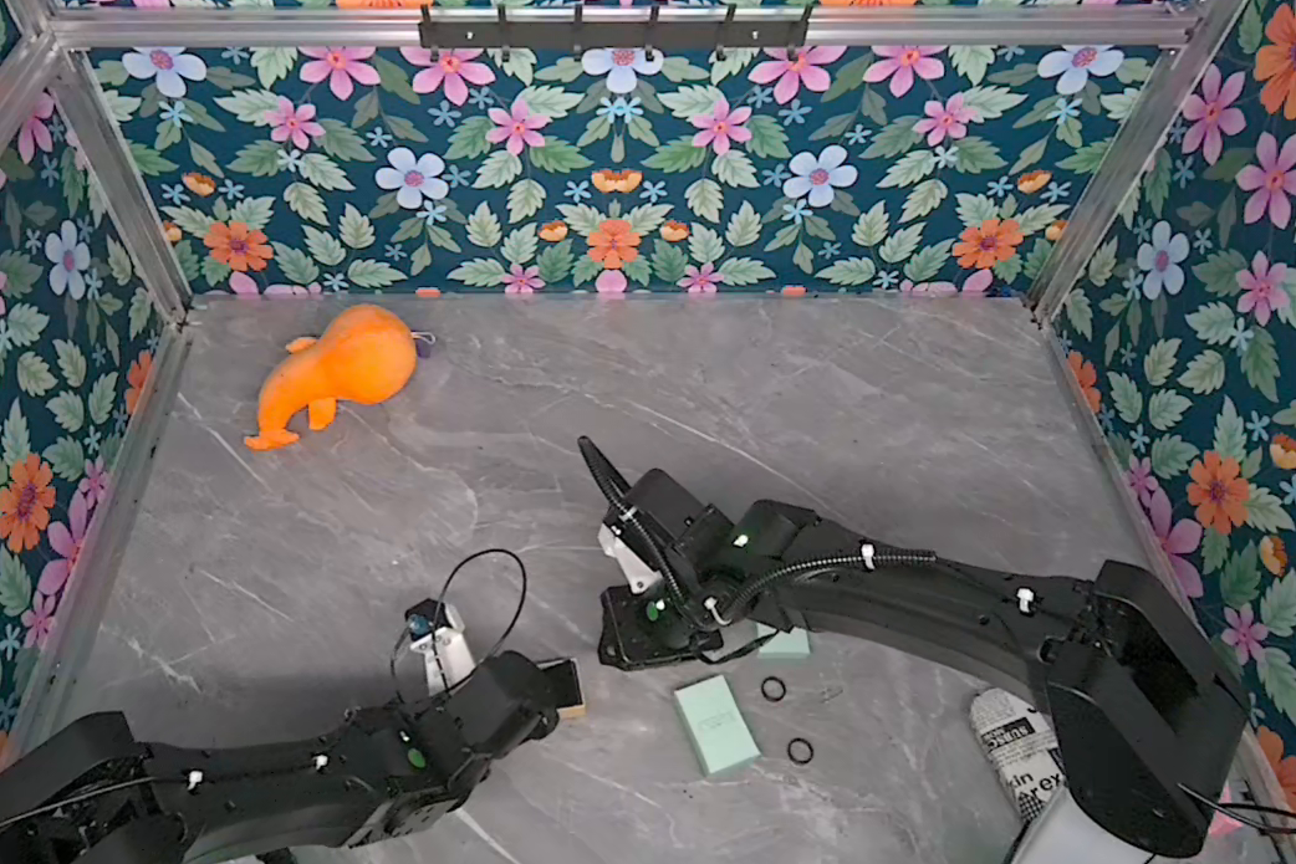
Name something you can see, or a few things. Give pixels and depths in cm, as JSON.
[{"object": "orange plush toy", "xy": [367, 354], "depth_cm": 108.3}]
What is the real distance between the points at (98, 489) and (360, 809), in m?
0.691
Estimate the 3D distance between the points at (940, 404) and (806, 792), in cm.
51.6
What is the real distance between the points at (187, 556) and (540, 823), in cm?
47.7
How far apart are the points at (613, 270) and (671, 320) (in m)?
0.104
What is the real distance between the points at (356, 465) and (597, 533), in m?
0.295
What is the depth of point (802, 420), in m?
1.102
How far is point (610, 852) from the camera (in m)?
0.809
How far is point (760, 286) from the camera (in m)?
1.241
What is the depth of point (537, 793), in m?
0.839
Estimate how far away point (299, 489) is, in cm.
104.6
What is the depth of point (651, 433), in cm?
109.8
